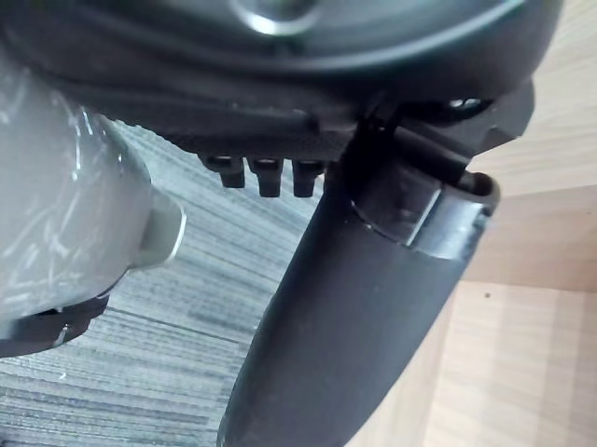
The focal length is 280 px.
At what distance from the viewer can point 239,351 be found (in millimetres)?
483

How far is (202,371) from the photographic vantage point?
450mm

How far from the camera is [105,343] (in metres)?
0.39

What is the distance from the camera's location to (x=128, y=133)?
403 millimetres

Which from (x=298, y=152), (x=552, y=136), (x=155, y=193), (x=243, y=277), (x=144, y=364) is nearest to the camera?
(x=298, y=152)

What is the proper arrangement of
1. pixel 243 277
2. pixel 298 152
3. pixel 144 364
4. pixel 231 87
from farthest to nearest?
1. pixel 243 277
2. pixel 144 364
3. pixel 298 152
4. pixel 231 87

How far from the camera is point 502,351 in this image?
0.58 metres

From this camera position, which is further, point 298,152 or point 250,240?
point 250,240

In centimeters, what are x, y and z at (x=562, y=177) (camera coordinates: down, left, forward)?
(-6.3, -26.1, 28.8)

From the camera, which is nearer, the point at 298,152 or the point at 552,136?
the point at 298,152

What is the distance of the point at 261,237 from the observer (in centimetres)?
51.1

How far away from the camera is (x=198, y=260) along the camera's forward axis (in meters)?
0.45

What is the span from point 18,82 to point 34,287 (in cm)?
5.3

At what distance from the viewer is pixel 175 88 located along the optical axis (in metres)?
0.04

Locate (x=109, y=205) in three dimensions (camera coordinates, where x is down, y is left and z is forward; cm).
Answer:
(-1.1, 6.8, 9.5)

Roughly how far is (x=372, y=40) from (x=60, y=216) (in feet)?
0.28

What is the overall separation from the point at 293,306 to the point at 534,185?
14.48 inches

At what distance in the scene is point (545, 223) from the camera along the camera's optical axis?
0.36m

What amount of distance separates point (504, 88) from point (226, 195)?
1.535 feet

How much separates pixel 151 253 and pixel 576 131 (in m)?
0.35

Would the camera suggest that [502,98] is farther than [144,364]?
No

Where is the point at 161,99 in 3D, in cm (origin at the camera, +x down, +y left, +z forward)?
(-2.4, 2.5, 4.8)

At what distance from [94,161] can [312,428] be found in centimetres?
9.2
